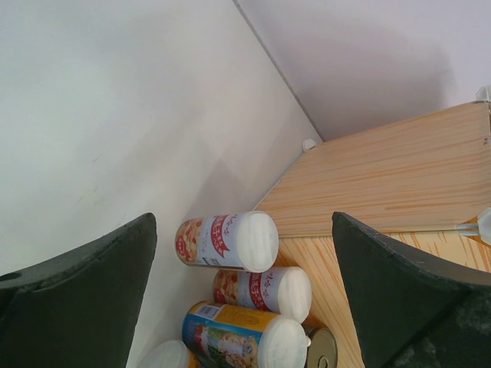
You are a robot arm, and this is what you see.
- Given that the white-lidded can at pixel x=235, y=241 won't move, must the dark can at pixel x=323, y=349 go left or right to reach it?
- left
- Does the white-lidded can at pixel x=235, y=241 span less than 0.08 m in width? True or false?
- true
- With respect to the dark can at pixel x=323, y=349, does the white-lidded can at pixel x=235, y=241 appear down or up in the frame?
- up
